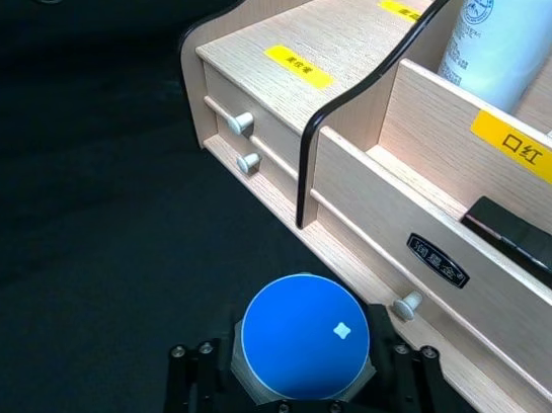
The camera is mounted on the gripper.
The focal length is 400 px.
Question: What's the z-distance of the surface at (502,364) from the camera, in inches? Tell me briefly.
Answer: The camera is separated from the surface at (502,364) by 7.2 inches.

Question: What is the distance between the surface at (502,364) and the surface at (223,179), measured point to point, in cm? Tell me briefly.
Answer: From the surface at (502,364) to the surface at (223,179) it is 20.1 centimetres.

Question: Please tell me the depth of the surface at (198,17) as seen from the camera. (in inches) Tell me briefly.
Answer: Relative to the camera, the surface at (198,17) sits at a depth of 17.2 inches.

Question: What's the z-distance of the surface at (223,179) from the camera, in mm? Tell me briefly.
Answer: The distance from the camera to the surface at (223,179) is 291 millimetres.

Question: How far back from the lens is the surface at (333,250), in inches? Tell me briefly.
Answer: Measured from the camera, the surface at (333,250) is 9.8 inches away.

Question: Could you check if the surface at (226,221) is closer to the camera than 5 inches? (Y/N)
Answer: N

